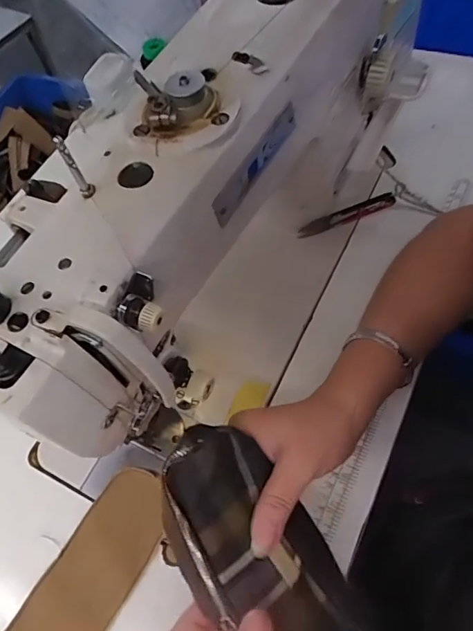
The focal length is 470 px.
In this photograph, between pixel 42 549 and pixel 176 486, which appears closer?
pixel 176 486

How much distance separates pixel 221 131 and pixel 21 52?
4.592 feet

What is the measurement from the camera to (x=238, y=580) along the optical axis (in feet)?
0.903

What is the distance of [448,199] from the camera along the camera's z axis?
0.508 metres

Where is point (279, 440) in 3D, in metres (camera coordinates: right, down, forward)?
(0.027, 0.080, 0.305)

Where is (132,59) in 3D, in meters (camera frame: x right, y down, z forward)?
(-0.132, -0.326, 0.602)

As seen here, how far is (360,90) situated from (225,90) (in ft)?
0.639

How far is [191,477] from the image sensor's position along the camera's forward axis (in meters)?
0.283

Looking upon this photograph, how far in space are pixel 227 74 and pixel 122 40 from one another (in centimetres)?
35.3

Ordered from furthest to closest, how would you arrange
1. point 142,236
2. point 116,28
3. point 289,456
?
1. point 116,28
2. point 289,456
3. point 142,236

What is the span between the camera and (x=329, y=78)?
379 millimetres

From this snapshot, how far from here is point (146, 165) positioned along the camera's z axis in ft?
0.939

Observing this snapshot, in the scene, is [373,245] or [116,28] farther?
[116,28]

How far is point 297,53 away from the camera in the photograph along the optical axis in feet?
1.102

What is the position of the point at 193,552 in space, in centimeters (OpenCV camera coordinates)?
(-2.5, 14.0, 27.9)

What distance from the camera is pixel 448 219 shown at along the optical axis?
41.1 centimetres

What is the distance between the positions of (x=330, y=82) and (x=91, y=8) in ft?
1.178

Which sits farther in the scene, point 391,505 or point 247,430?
point 391,505

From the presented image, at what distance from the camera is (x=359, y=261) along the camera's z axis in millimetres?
503

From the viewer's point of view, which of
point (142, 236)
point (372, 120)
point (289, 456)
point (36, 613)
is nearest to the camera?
point (142, 236)

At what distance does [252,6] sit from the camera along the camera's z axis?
364mm

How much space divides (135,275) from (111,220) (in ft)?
0.119

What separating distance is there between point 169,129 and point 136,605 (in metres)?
0.351
